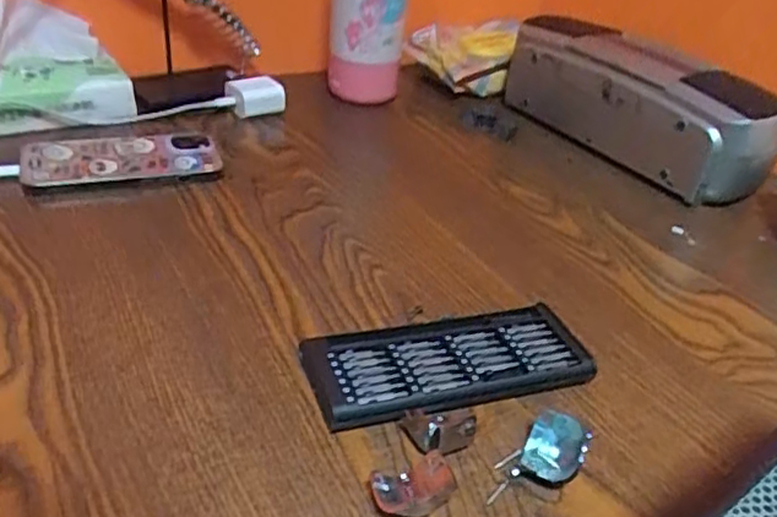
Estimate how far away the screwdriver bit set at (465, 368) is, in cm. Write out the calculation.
Endpoints: (311, 388), (577, 338)
Physical size: about 14.8 cm
Apparent size = sqrt((577 - 311)^2 + (388 - 338)^2) = 271 px
Focal length: about 690 px
Depth = focal length * physical size / apparent size = 690 * 14.8 / 271 = 37.7 cm
